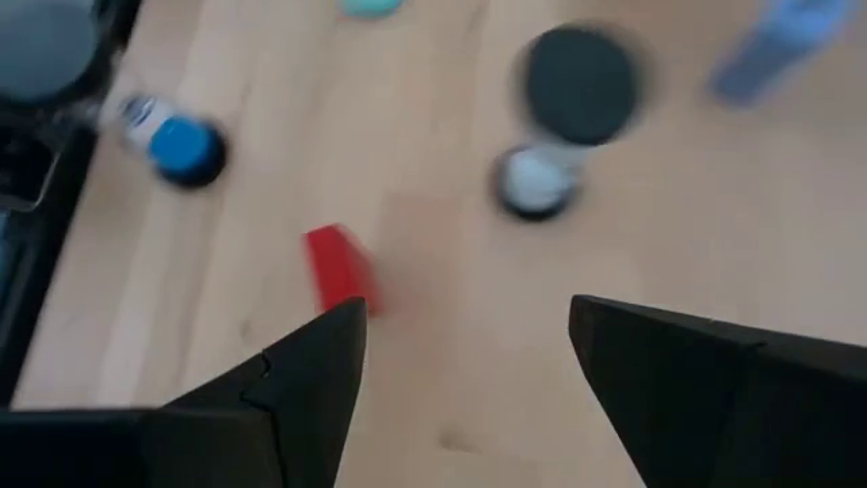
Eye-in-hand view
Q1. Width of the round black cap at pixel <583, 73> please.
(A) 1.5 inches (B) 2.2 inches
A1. (A) 1.5 inches

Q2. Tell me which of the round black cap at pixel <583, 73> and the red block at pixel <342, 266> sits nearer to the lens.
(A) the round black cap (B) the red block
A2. (A) the round black cap

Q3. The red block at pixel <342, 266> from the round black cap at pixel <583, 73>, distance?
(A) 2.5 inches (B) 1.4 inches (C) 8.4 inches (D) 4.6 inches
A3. (D) 4.6 inches

